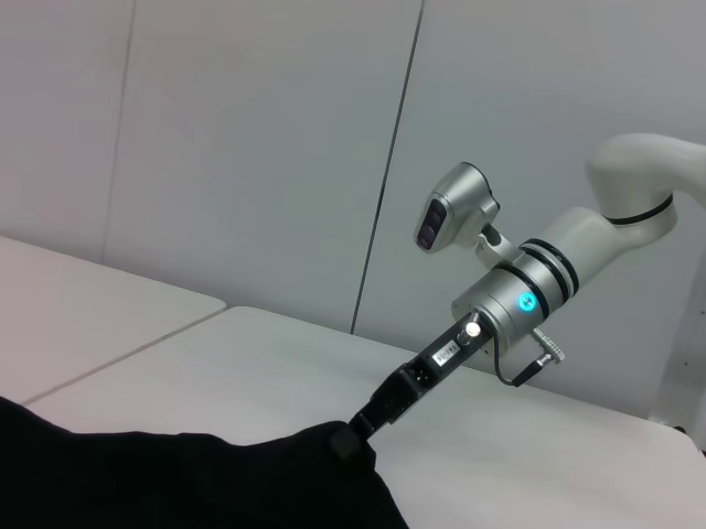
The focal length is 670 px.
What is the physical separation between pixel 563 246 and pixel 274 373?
326 millimetres

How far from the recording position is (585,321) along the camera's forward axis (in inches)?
32.84

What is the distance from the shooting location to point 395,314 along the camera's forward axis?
89.6 cm

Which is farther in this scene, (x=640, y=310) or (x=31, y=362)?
(x=640, y=310)

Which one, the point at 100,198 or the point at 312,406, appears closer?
the point at 312,406

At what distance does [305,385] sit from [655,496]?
341 mm

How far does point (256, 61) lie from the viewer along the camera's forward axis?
0.87 metres

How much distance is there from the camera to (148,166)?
93.2 centimetres

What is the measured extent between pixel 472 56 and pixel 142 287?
1.686ft

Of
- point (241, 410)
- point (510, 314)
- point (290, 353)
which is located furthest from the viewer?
point (290, 353)

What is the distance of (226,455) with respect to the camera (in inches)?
19.66

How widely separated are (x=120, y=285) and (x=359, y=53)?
42.8 centimetres

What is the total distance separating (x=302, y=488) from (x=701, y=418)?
5.829ft

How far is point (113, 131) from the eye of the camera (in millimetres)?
931

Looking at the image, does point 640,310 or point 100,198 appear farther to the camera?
point 100,198

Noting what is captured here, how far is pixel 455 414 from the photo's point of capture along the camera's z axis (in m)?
0.69

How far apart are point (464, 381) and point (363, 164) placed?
303mm

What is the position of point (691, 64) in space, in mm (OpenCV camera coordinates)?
(391, -232, 769)

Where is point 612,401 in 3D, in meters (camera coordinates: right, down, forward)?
(0.330, 0.165, 0.838)

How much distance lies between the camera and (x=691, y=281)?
80.2cm

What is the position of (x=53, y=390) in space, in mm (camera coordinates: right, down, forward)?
(-246, 103, 572)

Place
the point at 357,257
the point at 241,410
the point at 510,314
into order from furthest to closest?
the point at 357,257 → the point at 241,410 → the point at 510,314

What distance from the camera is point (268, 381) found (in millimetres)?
679
